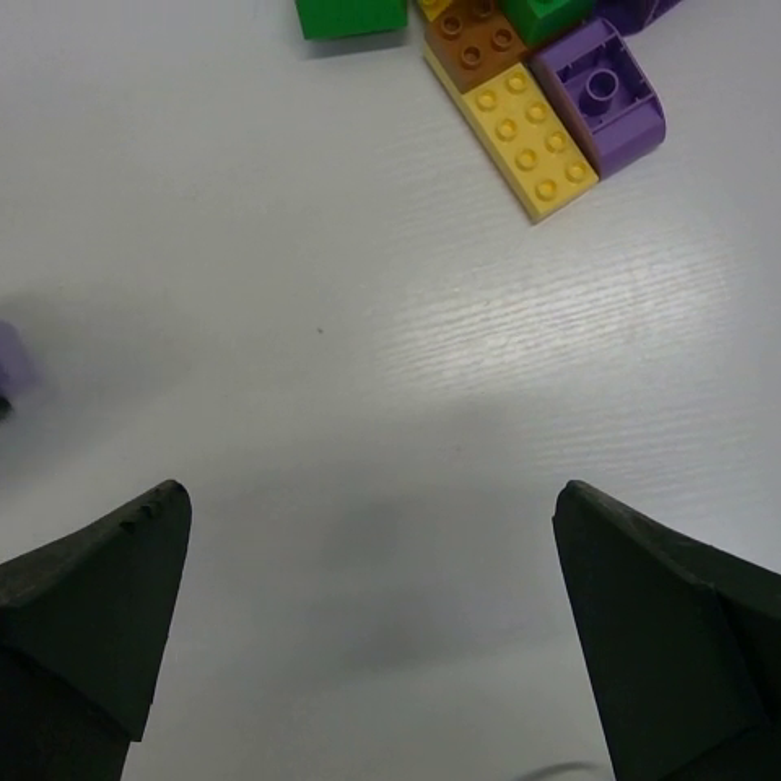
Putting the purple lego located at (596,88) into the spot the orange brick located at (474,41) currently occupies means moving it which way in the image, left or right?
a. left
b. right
a
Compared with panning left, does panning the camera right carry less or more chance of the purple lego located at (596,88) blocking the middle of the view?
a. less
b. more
b
